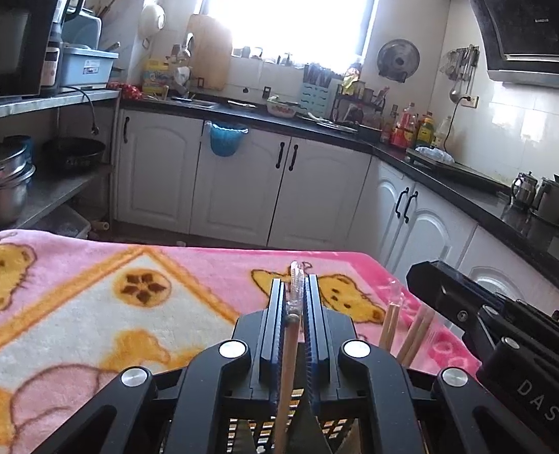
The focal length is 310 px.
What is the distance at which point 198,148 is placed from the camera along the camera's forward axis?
54.75 inches

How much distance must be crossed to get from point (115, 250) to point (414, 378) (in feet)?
1.759

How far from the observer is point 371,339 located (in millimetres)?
437

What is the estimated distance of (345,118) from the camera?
1.800 m

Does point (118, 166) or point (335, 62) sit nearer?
point (118, 166)

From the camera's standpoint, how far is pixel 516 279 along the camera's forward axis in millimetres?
566

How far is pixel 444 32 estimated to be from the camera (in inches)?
66.25

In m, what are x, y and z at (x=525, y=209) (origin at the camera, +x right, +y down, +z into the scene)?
(0.914, -0.057, 0.912)

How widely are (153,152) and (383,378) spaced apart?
1.504m

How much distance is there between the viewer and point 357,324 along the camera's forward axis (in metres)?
0.468

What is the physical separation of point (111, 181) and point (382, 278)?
132.1cm

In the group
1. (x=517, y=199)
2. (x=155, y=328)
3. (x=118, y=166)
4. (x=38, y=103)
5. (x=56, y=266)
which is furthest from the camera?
(x=118, y=166)

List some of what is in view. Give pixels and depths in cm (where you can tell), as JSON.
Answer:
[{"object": "black countertop", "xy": [469, 181]}, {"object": "pink teddy-bear blanket", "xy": [87, 299], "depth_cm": 37.3}]

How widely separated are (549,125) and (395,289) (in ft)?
3.699

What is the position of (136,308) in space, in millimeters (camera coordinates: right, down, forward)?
(-196, 112, 391)

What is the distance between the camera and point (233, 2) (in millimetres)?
1655

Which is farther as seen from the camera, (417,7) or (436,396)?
(417,7)

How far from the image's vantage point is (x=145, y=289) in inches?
16.98
